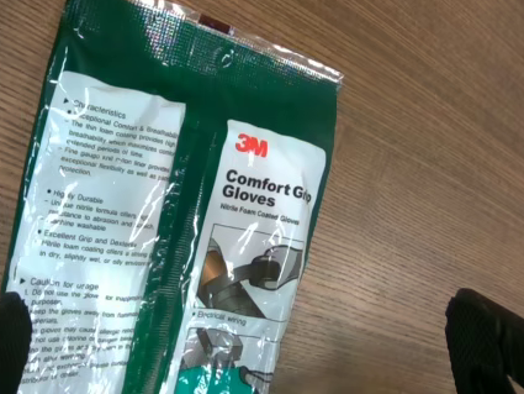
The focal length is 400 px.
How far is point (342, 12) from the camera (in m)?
0.225
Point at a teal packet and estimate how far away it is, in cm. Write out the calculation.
Location: (181, 141)
Edge pixels: (25, 173), (307, 244)
Apparent size = √((307 − 25)² + (244 − 173)²) = 291 px
True size ≈ 13.0 cm
Depth = focal length × true size / apparent size = 400 × 13.0 / 291 = 17.9 cm
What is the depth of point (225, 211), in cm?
18.0
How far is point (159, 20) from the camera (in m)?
0.179
